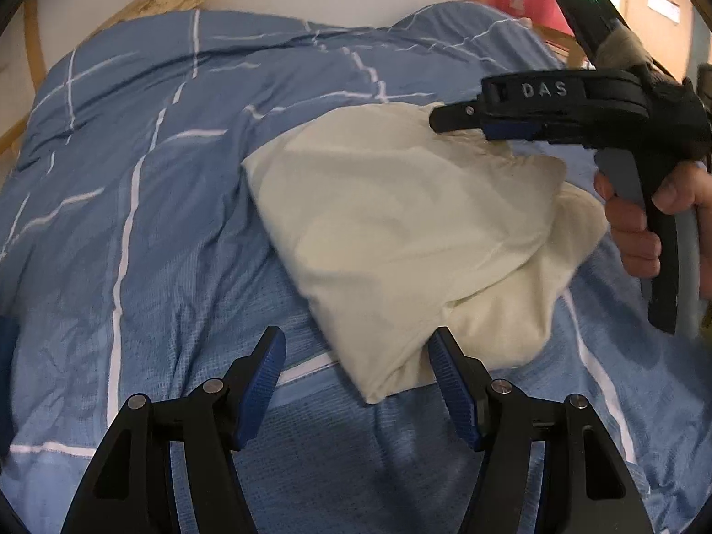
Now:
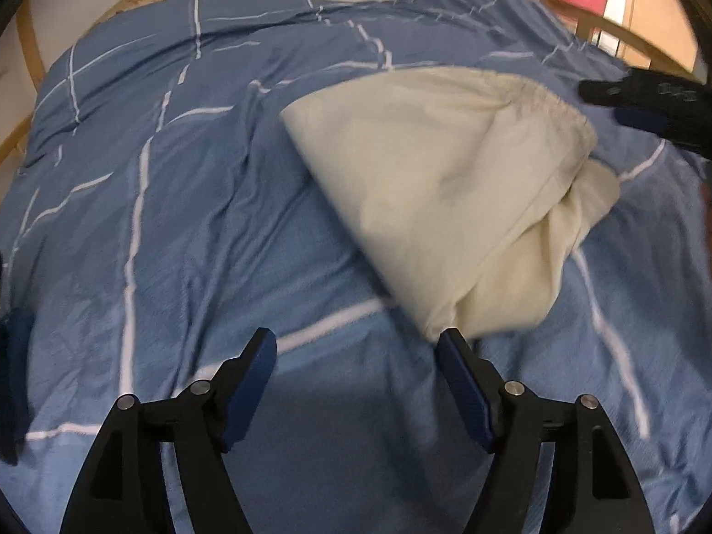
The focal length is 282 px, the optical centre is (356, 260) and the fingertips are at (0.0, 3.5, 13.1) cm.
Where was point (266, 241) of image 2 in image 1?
[256, 275]
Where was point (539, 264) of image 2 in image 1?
[530, 305]
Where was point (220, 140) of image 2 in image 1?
[213, 165]
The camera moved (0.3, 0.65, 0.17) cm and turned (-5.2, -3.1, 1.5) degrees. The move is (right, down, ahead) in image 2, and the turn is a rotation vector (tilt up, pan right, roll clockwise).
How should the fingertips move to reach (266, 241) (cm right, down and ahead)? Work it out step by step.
Match in image 1: (256, 275)
Lens distortion: too large to triangulate
Depth ≈ 16.3 cm
Right of the camera ≈ -5.4 cm
Down from the camera ≈ -1.1 cm
Offset = (right, down, depth) - fingertips = (-5.4, -1.1, 16.3) - (0.0, 3.5, 13.1) = (-5.4, -4.6, 3.2) cm
Between the fingers? no
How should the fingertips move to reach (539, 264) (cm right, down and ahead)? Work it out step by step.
Match in image 1: (530, 305)
Lens distortion: too large to triangulate
Depth ≈ 11.2 cm
Right of the camera ≈ 8.5 cm
Down from the camera ≈ 0.2 cm
Offset = (right, down, depth) - fingertips = (8.5, 0.2, 11.2) - (0.0, 3.5, 13.1) = (8.5, -3.3, -1.9) cm
Between the fingers? no
